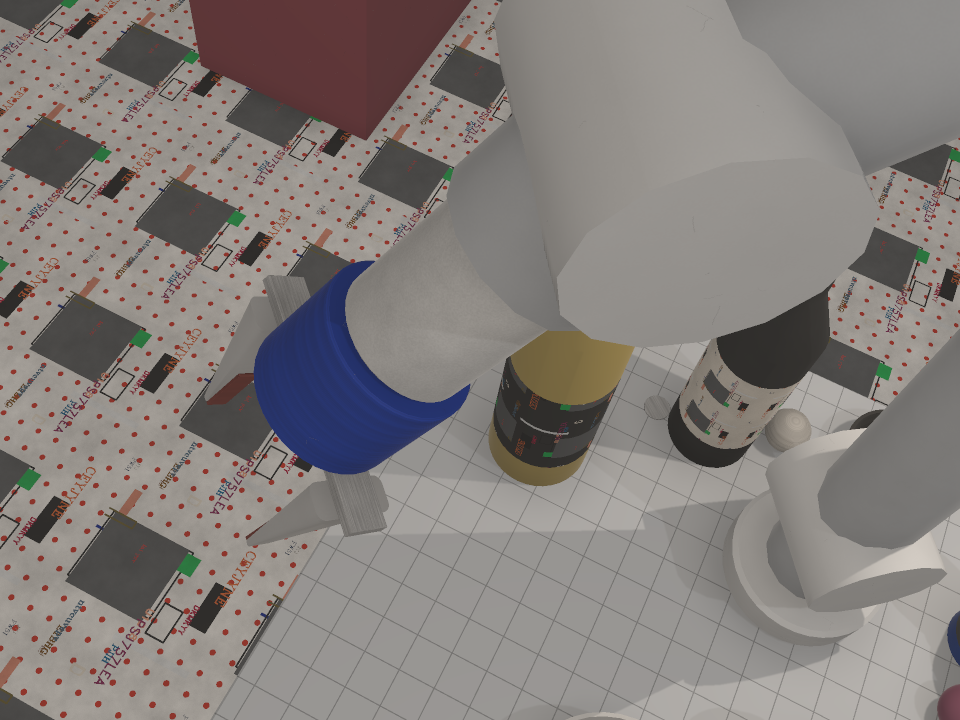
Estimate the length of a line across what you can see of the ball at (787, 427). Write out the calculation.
Physical span ≈ 3.9 cm
Edges: (766, 437), (807, 419)
Span in the image = sqrt((807 - 766)^2 + (437 - 419)^2) = 45 px
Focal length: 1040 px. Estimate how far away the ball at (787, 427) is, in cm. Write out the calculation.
Depth = focal length * physical span / span in the image = 1040 * 3.9 / 45 = 90.1 cm
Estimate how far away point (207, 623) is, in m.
1.659
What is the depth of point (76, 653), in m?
1.617
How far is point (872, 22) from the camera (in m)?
0.286
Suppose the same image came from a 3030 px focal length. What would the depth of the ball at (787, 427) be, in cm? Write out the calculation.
Depth = focal length * physical span / span in the image = 3030 * 3.9 / 45 = 262.6 cm
